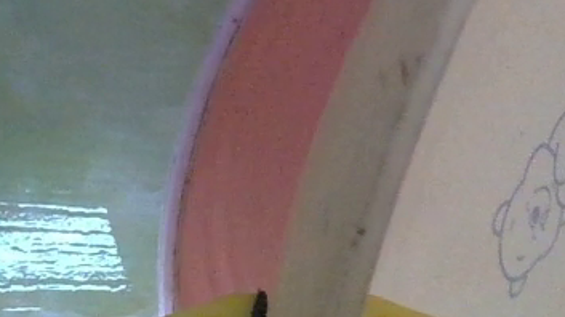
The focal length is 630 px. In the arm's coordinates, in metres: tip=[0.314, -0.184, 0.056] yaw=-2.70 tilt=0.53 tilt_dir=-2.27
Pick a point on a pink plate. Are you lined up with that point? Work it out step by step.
Pink plate: pixel (277, 74)
Where the gripper would land: (213, 185)
Error right in the image ≈ 0.014 m
Error up in the image ≈ 0.022 m
Image right, in the arm's axes = (cos(yaw), sin(yaw)) = (cos(-2.70), sin(-2.70)) = (-0.904, -0.427)
Image up, in the arm's axes = (-sin(yaw), cos(yaw)) = (0.427, -0.904)
Move = error right * image right + error up * image up = 0.014 * (-0.904, -0.427) + 0.022 * (0.427, -0.904) = (-0.003, -0.026) m
New position = tip + move = (0.314, -0.184) + (-0.003, -0.026) = (0.311, -0.210) m
Distance to move = sqrt((-0.003)^2 + (-0.026)^2) = 0.026 m
Lined up (within 0.02 m)? 0.026 >= 0.02, so no
